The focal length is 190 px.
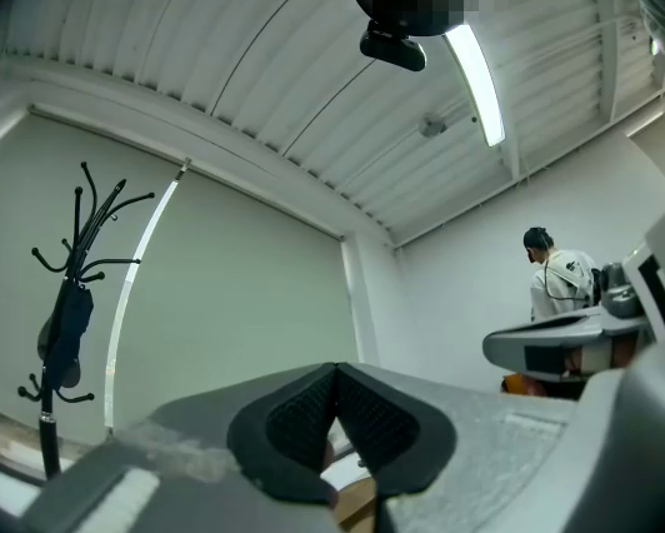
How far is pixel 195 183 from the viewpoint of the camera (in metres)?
1.167

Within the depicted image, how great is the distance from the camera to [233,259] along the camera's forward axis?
117.6 centimetres

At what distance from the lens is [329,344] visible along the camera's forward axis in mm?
1441

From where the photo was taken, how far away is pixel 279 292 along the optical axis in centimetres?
133.6

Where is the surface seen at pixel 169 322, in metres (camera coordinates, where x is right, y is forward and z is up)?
(-0.833, 0.766, -0.285)

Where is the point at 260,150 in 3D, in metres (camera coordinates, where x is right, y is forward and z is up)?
(-0.609, 1.404, 0.988)

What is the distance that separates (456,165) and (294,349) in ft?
7.988

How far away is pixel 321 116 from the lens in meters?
1.298

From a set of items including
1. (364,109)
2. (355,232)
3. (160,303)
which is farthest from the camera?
(355,232)

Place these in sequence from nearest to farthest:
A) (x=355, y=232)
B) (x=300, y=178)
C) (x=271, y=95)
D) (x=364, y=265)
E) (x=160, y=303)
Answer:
(x=160, y=303) < (x=271, y=95) < (x=300, y=178) < (x=364, y=265) < (x=355, y=232)

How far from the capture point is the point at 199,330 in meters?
0.860

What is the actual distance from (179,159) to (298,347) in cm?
167.4

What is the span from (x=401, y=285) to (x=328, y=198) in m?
1.515

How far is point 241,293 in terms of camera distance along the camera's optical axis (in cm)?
112.9

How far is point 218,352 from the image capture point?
88.3cm

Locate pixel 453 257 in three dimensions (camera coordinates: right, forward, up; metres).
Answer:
(1.575, 2.232, 0.124)

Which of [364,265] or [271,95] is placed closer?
[271,95]

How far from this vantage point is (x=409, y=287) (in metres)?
2.544

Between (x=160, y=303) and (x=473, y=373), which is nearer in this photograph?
(x=160, y=303)

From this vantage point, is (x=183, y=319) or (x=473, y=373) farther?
(x=473, y=373)

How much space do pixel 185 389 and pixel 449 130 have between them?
8.943 feet

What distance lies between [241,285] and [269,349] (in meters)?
0.444

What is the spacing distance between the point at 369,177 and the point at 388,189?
0.307 metres
